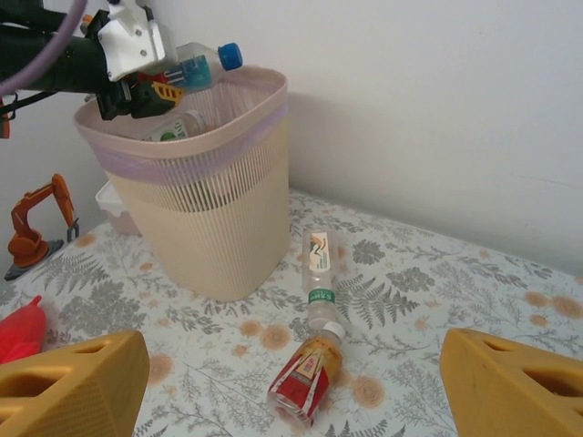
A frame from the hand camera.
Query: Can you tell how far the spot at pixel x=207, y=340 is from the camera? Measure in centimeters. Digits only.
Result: 53.1
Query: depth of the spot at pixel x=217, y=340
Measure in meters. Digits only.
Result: 0.529
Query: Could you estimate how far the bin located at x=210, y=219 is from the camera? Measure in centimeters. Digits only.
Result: 45.9
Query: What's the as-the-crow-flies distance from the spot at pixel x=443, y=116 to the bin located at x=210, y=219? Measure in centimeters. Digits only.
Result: 41.8
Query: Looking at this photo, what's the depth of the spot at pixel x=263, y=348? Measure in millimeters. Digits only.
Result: 513
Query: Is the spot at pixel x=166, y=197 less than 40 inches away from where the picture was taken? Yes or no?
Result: yes
